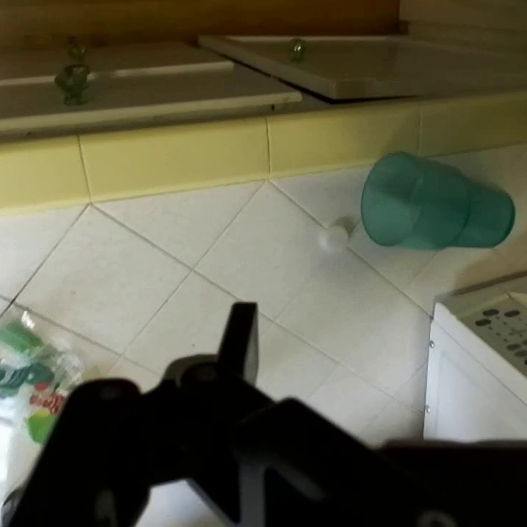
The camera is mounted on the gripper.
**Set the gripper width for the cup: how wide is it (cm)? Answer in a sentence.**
My estimate is 8.1 centimetres.

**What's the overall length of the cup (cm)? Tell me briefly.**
Roughly 15.4 centimetres.

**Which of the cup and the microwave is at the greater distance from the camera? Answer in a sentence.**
The microwave is further.

